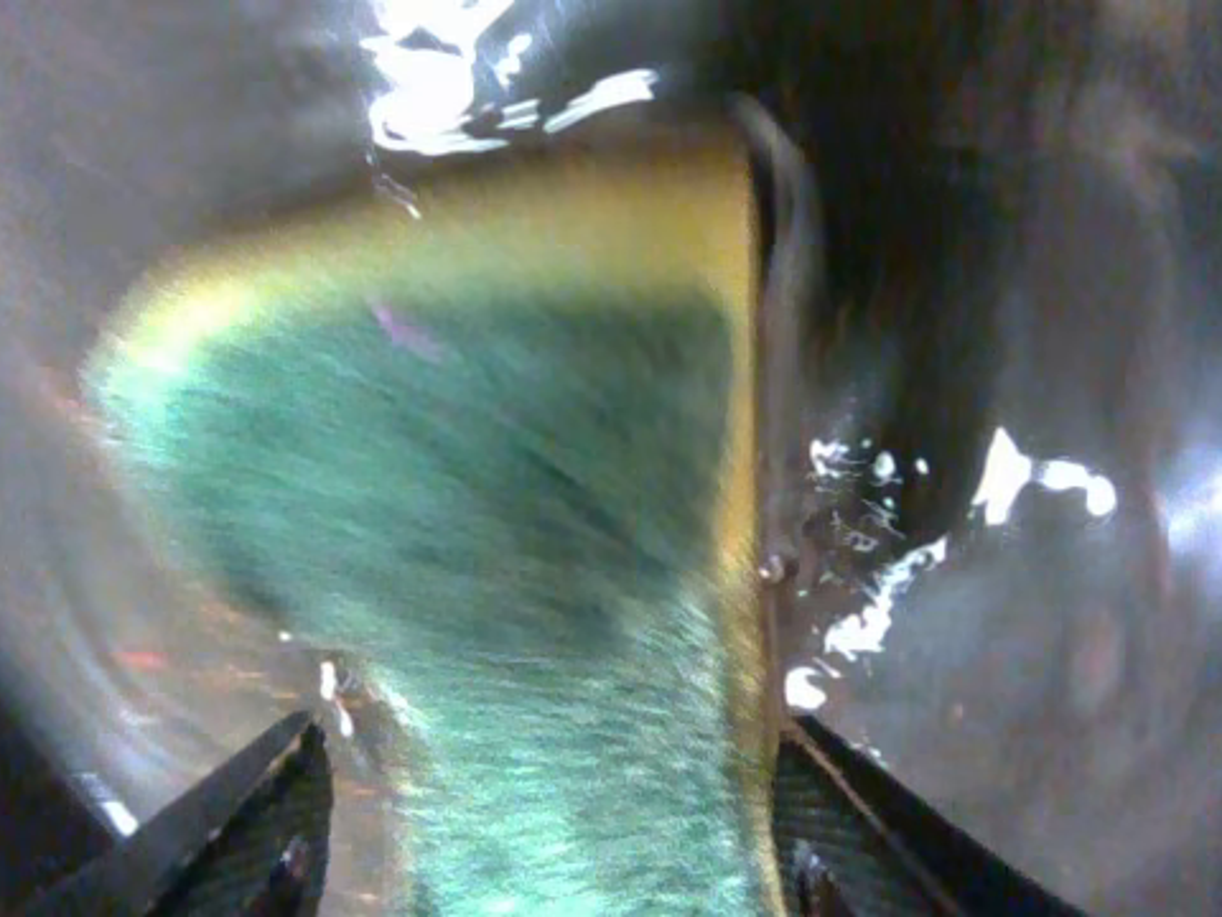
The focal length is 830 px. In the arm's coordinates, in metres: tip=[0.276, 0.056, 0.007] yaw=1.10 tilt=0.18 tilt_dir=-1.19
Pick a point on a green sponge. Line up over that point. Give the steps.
Green sponge: at (482, 459)
Spot straight below the gripper: (545, 758)
Gap right in the picture ≈ -0.007 m
Gap up in the picture ≈ 0.039 m
Picture right, in the arm's axes = (cos(yaw), sin(yaw)) = (cos(1.10), sin(1.10)) = (0.454, 0.891)
Picture up, in the arm's axes = (-sin(yaw), cos(yaw)) = (-0.891, 0.454)
Move = gap right × picture right + gap up × picture up = -0.007 × (0.454, 0.891) + 0.039 × (-0.891, 0.454) = (-0.038, 0.011) m
Target = tip + move = (0.276, 0.056) + (-0.038, 0.011) = (0.238, 0.067) m
Distance to move = √((-0.038)² + 0.011²) = 0.040 m
Lined up already (within 0.02 m)? 0.040 ≥ 0.02, so no
